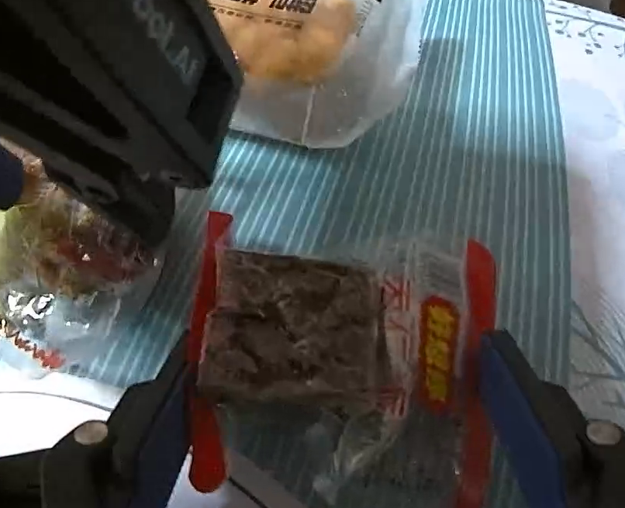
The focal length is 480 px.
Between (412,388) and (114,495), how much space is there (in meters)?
0.075

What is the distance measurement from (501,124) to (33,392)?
7.71 inches

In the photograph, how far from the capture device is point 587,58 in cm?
20.4

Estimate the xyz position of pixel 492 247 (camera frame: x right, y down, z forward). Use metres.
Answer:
(0.058, -0.002, 0.146)

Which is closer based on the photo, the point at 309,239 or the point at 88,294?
the point at 88,294

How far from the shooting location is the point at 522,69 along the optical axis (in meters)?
0.198

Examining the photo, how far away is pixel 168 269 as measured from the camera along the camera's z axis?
0.147 metres

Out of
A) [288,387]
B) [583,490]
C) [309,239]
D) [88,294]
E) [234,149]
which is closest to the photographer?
[583,490]

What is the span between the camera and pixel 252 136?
0.177 m

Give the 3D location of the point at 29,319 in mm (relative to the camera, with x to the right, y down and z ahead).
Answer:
(-88, 22, 128)

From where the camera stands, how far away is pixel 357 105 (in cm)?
14.6

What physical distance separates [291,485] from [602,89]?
8.50 inches

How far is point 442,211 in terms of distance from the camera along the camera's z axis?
0.508 feet

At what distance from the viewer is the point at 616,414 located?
11.3 centimetres

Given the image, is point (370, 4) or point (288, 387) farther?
point (370, 4)

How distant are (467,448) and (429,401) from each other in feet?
0.054

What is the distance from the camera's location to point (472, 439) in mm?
112

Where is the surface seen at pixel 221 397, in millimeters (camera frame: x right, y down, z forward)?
(-22, 35, 110)

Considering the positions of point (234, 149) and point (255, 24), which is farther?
point (234, 149)

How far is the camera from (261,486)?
111mm

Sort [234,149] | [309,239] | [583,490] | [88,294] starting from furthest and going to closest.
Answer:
[234,149] > [309,239] > [88,294] > [583,490]

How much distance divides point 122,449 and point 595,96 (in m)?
0.228
